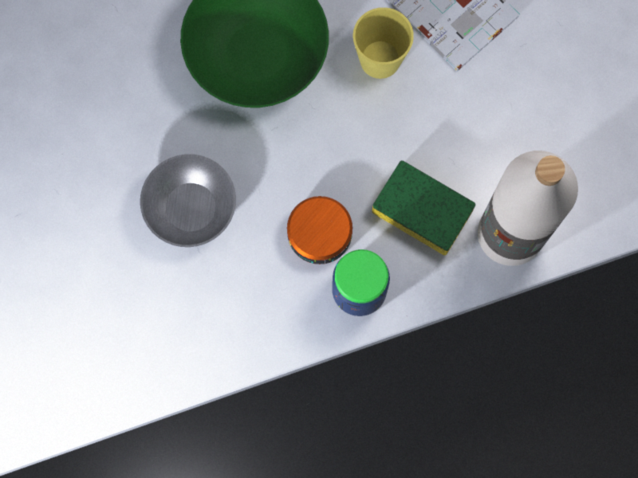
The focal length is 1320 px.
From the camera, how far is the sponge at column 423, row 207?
1.71 metres.
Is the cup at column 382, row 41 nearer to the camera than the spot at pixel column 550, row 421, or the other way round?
The cup at column 382, row 41.
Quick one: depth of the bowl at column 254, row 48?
1.79 metres.
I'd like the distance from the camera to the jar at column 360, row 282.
1.62 metres.
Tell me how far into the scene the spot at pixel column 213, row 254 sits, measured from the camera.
1.73 metres.
